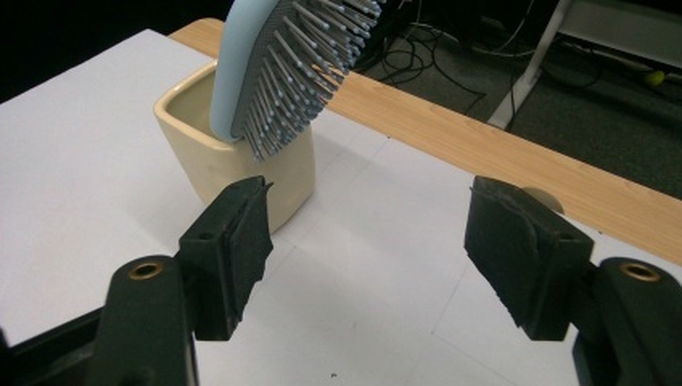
[INFO] the spot at pixel <560, 111> vs the spot at pixel <225, 258> closest: spot at pixel <225, 258>
[INFO] the spot at pixel <576, 106> vs the spot at pixel <571, 242> nearer: spot at pixel <571, 242>
[INFO] measured depth of the spot at pixel <137, 110> (cm): 38.8
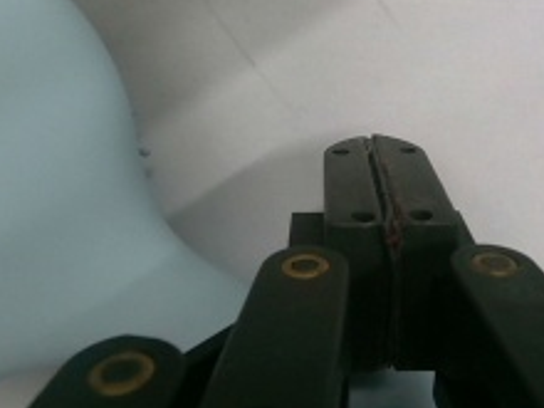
[INFO] the spot at pixel <231, 293> vs the spot at pixel <406, 199> closest: spot at pixel <406, 199>
[INFO] the spot at pixel <293, 359> vs the spot at pixel <184, 11> nearer: spot at pixel <293, 359>
[INFO] measured depth of the spot at pixel <505, 278> (cm): 6.6
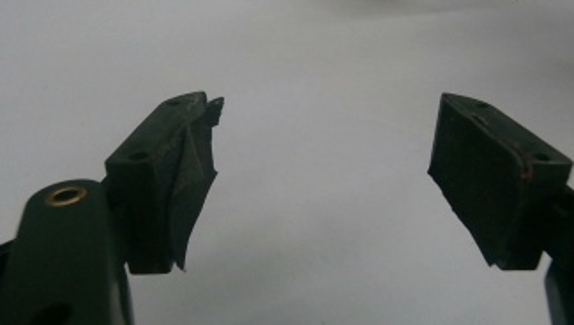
[INFO] the spot at pixel <530, 64> vs the spot at pixel <90, 211> closest: spot at pixel <90, 211>
[INFO] the spot at pixel <175, 135> vs the spot at pixel <191, 271> nearer: spot at pixel <175, 135>
[INFO] measured depth of the spot at pixel <25, 6> (cm): 23.3
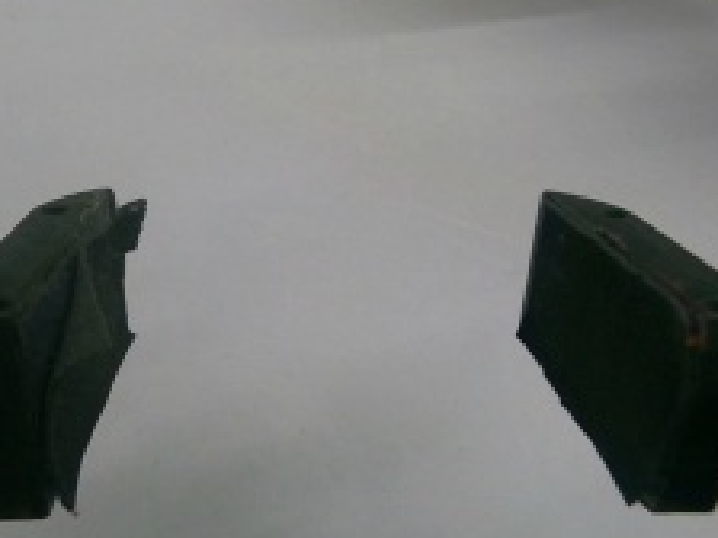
[INFO] the spot at pixel <463, 120> vs the spot at pixel <652, 78> closest: spot at pixel <463, 120>
[INFO] the spot at pixel <11, 414> vs the spot at pixel <258, 353> nearer: spot at pixel <11, 414>
[INFO] measured depth of the spot at pixel <155, 155> (cm): 20.1
